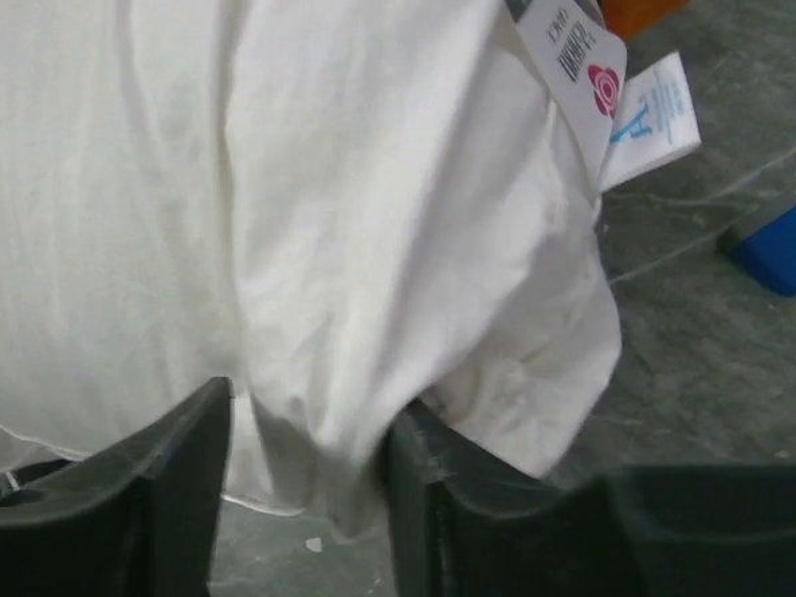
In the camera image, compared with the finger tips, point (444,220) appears higher.
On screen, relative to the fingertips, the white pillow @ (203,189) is higher.
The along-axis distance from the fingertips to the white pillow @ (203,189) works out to 4cm.
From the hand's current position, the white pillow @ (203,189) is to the left.
